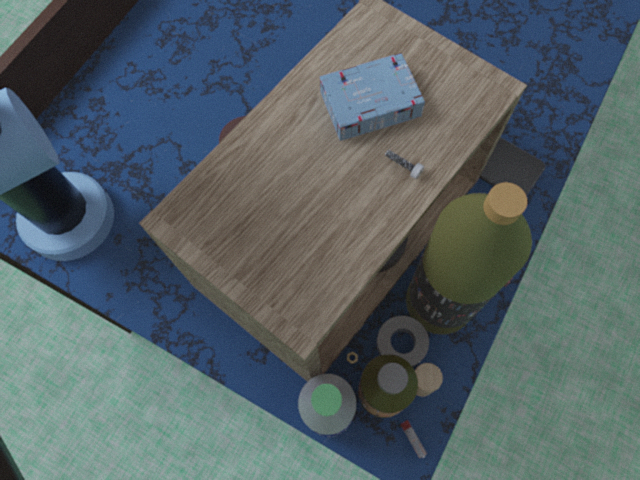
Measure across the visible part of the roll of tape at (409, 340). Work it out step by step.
Real span ≈ 6.1 cm
Opposite edges: (380, 330), (427, 347)
Span in the image = √((427 - 380)² + (347 - 330)²) = 50 px
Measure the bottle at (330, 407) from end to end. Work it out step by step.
Real span ≈ 6.1 cm
Opposite edges: (306, 383), (348, 425)
Span in the image = √((348 - 306)² + (425 - 383)²) = 59 px
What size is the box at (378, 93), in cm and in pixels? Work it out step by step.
Real span ≈ 9.2 cm
Opposite edges: (328, 109), (415, 83)
Span in the image = √((415 - 328)² + (109 - 83)²) = 91 px
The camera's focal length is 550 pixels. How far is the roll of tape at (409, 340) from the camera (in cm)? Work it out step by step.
Distance = focal length × real span / span in the image = 550 × 6.1 / 50 = 67.1 cm
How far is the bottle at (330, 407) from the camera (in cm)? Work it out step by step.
Distance = focal length × real span / span in the image = 550 × 6.1 / 59 = 56.9 cm
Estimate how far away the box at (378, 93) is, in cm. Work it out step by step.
Distance = focal length × real span / span in the image = 550 × 9.2 / 91 = 55.6 cm
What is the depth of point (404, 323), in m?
0.696
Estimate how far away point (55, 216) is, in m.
0.695
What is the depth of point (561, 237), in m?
1.553
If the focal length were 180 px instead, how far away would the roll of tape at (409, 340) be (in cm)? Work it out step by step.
Distance = focal length × real span / span in the image = 180 × 6.1 / 50 = 22.0 cm
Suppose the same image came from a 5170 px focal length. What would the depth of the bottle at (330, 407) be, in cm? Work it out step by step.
Distance = focal length × real span / span in the image = 5170 × 6.1 / 59 = 534.5 cm
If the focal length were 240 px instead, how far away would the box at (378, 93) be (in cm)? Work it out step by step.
Distance = focal length × real span / span in the image = 240 × 9.2 / 91 = 24.3 cm
